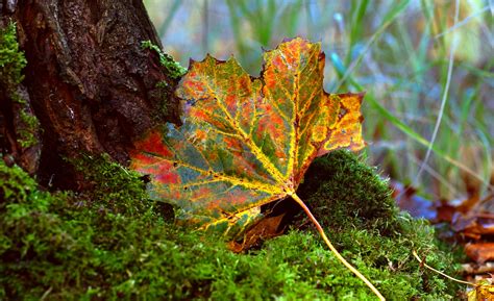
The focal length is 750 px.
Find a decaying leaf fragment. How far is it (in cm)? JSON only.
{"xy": [248, 139], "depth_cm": 40.9}
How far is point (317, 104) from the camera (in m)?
0.414
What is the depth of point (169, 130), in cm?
39.9
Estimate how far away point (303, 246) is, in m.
0.389
